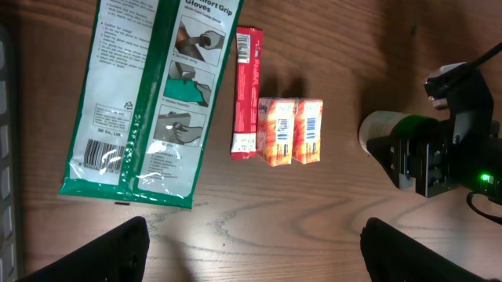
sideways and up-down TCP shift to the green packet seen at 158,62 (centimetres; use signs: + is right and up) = -9.8, 3.0
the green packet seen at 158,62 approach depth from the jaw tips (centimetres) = 20.1
